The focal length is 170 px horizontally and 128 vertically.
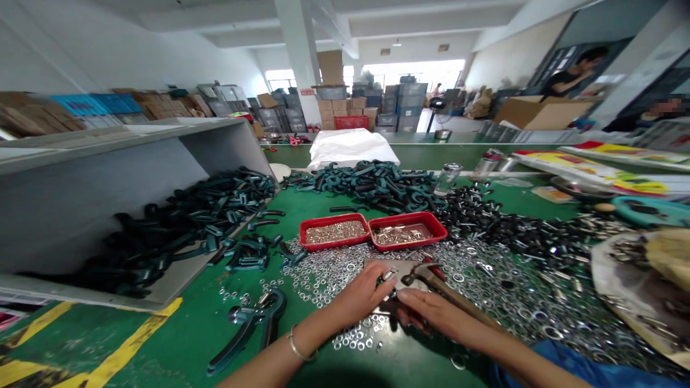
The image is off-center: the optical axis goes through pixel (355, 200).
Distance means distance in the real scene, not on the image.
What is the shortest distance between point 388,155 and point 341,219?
0.563 meters

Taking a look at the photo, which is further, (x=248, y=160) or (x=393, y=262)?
(x=248, y=160)

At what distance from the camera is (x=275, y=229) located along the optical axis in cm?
58.8

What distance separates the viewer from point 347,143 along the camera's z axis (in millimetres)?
891

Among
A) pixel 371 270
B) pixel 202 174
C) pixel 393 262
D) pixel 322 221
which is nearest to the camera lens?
pixel 371 270

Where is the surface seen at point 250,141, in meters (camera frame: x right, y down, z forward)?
(-0.372, -0.279, 0.595)

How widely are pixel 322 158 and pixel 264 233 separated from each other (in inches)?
19.39

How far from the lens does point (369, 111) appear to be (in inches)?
159.10

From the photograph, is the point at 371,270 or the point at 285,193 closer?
the point at 371,270

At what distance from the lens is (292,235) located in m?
0.563

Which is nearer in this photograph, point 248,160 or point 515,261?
point 515,261

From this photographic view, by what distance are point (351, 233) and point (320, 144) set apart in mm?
691

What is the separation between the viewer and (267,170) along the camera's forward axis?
2.376 ft

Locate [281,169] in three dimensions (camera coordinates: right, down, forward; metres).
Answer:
(-0.457, -0.252, 1.033)

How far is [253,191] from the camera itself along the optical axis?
26.13 inches

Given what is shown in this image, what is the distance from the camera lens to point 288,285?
16.31 inches

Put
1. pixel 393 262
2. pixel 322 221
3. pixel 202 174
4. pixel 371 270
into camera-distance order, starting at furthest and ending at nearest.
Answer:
pixel 202 174, pixel 322 221, pixel 393 262, pixel 371 270

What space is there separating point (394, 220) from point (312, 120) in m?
4.848

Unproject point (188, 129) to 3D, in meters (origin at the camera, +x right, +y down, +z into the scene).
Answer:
(-0.387, -0.219, 0.387)

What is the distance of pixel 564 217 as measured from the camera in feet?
1.992

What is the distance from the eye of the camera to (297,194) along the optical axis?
2.588 feet

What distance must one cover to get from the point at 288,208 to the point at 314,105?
4174mm

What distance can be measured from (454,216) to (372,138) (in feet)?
2.237
